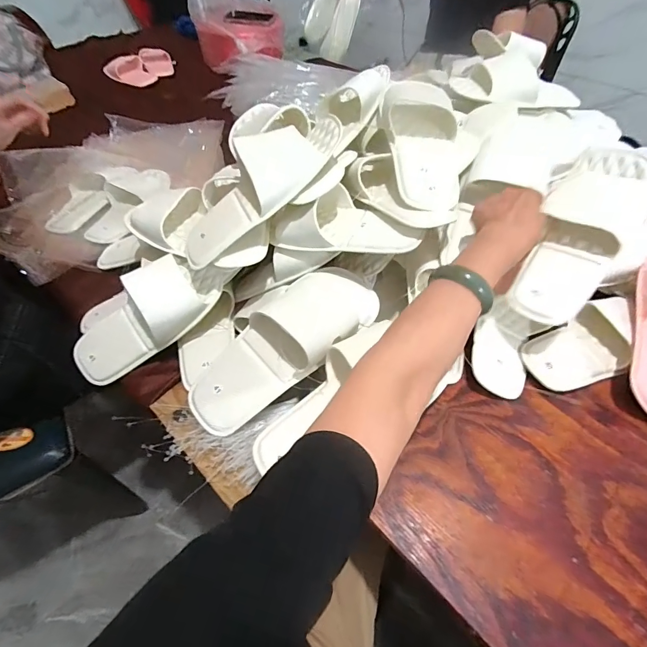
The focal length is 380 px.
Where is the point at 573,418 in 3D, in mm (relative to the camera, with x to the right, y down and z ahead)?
(301, 115, 463)

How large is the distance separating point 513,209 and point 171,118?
3.481ft

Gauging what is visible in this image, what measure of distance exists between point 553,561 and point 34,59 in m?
1.722

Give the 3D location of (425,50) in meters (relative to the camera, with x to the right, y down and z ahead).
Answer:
(0.378, -1.008, 1.423)

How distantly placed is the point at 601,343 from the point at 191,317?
22.32 inches

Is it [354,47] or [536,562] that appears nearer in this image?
[536,562]

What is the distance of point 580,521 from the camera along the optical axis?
0.393 metres

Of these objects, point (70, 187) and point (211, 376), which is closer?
point (211, 376)

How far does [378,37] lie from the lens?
2.360 meters

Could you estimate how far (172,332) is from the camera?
0.547m

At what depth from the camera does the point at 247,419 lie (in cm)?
48.6

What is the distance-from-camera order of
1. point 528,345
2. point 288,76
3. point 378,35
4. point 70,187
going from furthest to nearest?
point 378,35 > point 288,76 > point 70,187 > point 528,345

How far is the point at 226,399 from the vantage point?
1.631ft

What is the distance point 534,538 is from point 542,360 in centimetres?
21.0

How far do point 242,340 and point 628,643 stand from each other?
483mm

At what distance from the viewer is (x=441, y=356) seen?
12.79 inches

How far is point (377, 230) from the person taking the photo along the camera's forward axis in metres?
0.495

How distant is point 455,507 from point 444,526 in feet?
0.076

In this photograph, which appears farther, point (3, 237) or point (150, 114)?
point (150, 114)

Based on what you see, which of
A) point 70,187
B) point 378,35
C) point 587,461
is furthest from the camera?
point 378,35

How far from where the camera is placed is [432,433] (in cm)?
45.8

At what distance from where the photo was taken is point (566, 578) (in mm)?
363

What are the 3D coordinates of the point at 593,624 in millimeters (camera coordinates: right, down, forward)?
(237, 264, 338)
